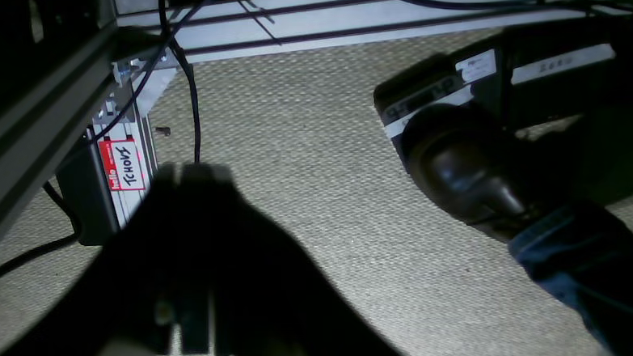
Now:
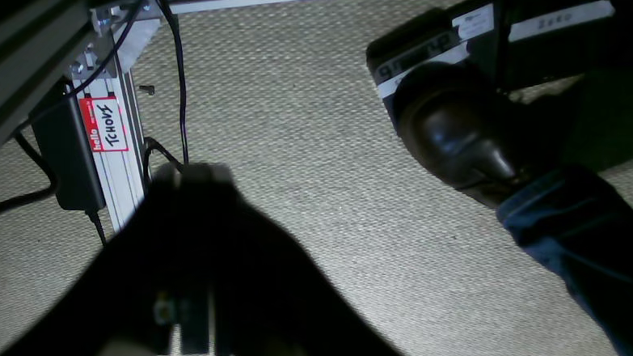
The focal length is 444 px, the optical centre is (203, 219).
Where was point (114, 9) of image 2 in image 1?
[134, 61]
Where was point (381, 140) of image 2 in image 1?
[391, 176]
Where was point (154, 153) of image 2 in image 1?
hidden
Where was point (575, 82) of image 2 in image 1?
[579, 119]
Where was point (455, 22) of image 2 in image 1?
[459, 66]
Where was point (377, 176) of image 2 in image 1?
[387, 211]
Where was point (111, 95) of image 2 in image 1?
[129, 137]
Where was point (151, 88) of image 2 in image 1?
[167, 130]
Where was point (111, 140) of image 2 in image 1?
[128, 179]
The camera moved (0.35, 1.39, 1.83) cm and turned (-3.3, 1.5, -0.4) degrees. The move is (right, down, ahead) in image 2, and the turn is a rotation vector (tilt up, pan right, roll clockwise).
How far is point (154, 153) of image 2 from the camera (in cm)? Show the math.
Same point in image 1: hidden, so can't triangulate
Depth ≈ 61.4 cm
